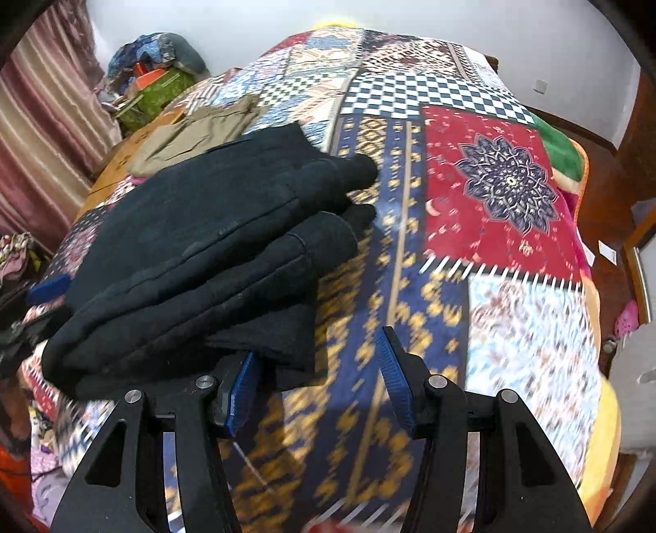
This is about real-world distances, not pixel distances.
1. Point (x=370, y=241) from point (x=484, y=196), distance? Answer in a sentence.
The straight-line distance between point (x=370, y=241) and point (x=484, y=196) is 0.117 m.
2. need distance point (x=338, y=431) to point (x=316, y=171)
Answer in a sentence.
A string stretched from point (x=338, y=431) to point (x=316, y=171) would measure 0.127 m.
3. Depth to point (x=236, y=398), please. Answer in a sentence.
Point (x=236, y=398) sits 0.069 m from the camera.
4. Which object lies further away from the lens, point (x=307, y=353) or point (x=370, y=241)? Answer in a sentence.
Seen from the camera, of point (x=307, y=353) and point (x=370, y=241) the further one is point (x=370, y=241).
5. Tell me the distance from the camera to point (x=316, y=171). Answer in a sentence.
From the viewpoint of this photo, point (x=316, y=171) is 0.123 m away.
